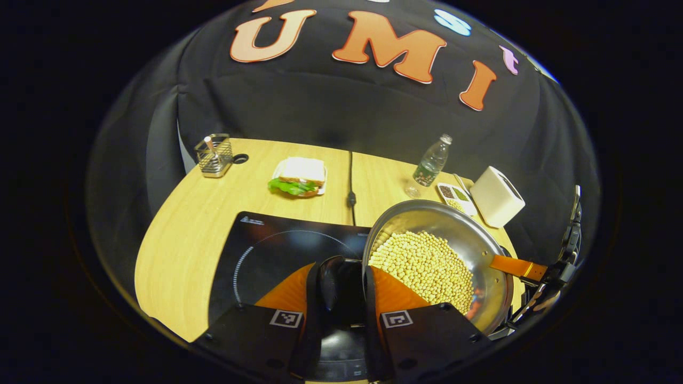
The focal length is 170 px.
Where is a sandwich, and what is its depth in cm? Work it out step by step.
Position in the image: (300, 180)
Edge pixels: (279, 174), (324, 179)
Apparent span = sqrt((324 - 279)^2 + (179 - 174)^2) = 45 px
Real span: about 10.5 cm
Distance from the camera = focal length * real span / apparent span = 170 * 10.5 / 45 = 39.7 cm
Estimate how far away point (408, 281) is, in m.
0.172
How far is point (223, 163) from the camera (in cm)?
38.0
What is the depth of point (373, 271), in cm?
12.4
